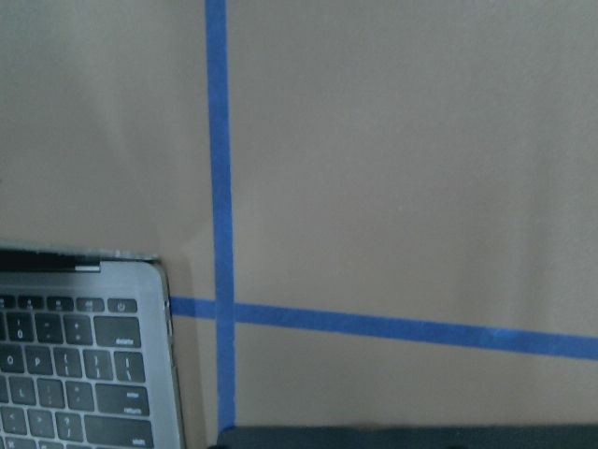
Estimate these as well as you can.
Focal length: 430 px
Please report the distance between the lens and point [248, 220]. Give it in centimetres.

20.8cm, roughly.

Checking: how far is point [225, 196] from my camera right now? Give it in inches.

Around 8.2in.

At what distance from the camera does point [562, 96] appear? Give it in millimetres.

Close to 168mm.

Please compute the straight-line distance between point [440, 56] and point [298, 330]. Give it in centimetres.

It's about 13.8cm.

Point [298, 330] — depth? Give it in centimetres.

About 21.1cm.

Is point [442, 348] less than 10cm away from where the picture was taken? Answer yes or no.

No

